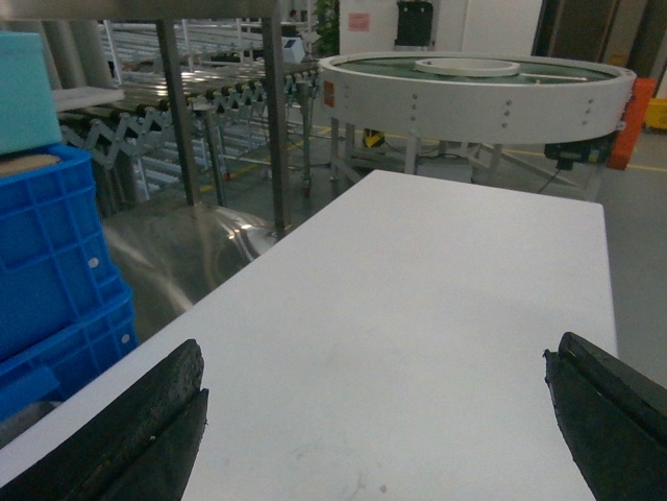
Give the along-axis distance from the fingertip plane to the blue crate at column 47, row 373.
Approx. 22 cm.
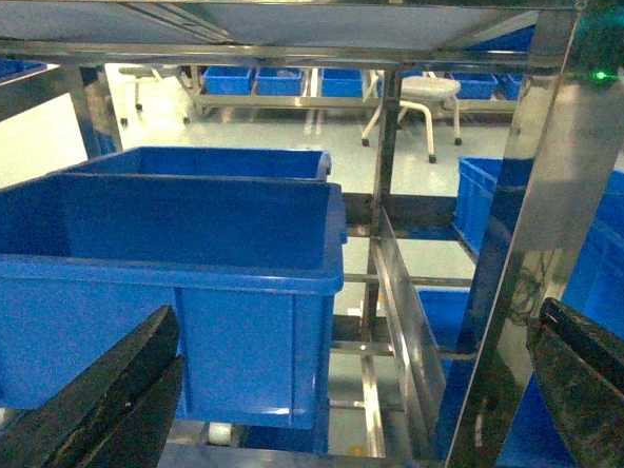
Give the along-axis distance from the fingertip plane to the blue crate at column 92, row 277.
Approx. 20 cm.
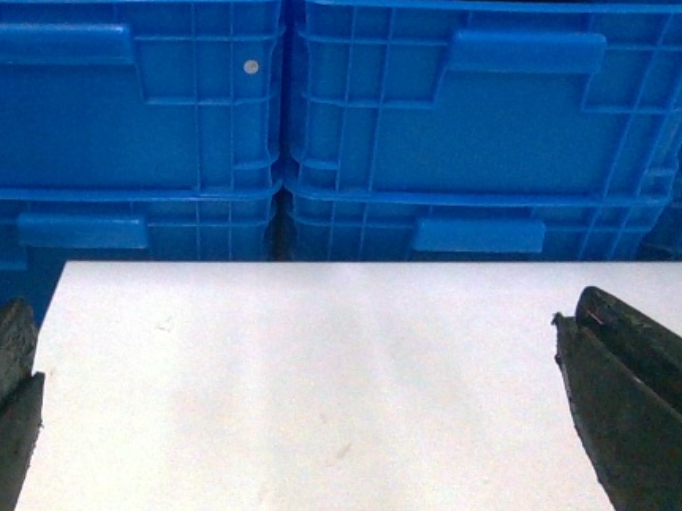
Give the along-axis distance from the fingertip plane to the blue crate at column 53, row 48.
Approx. 33 cm.
